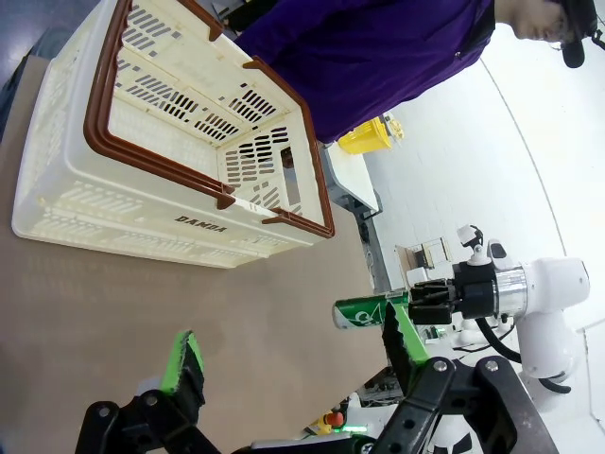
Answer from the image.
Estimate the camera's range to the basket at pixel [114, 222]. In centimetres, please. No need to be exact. 31cm
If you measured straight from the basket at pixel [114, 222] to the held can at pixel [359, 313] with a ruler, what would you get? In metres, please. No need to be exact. 0.40m
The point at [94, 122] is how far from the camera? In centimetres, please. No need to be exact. 18cm
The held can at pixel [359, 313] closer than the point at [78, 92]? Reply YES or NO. NO
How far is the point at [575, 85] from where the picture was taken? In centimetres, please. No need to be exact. 337cm
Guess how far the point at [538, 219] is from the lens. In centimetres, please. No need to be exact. 369cm
